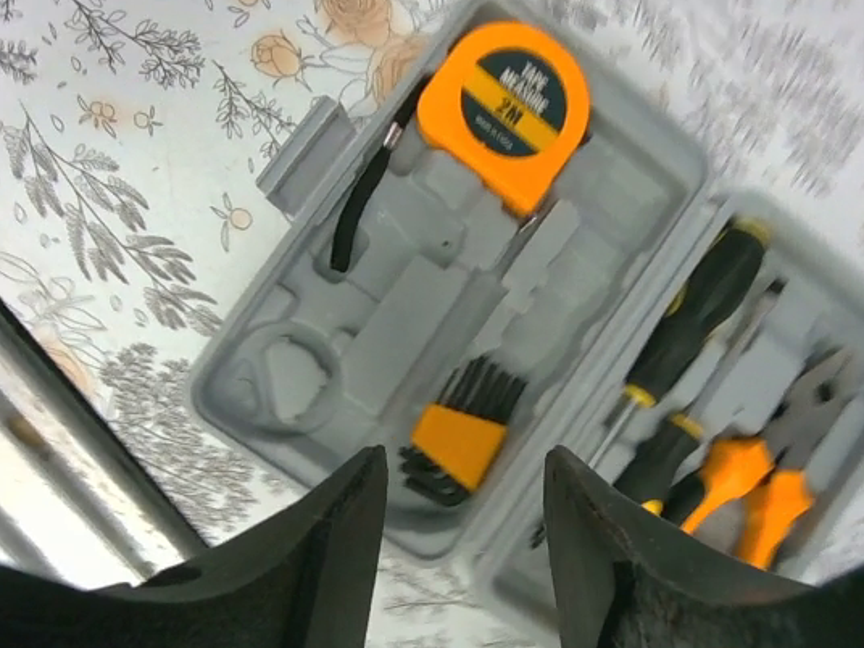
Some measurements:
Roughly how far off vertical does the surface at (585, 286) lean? 87 degrees
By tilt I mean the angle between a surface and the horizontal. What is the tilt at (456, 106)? 5 degrees
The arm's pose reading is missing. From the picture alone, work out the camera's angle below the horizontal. 84 degrees
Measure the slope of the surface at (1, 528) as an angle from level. 0 degrees
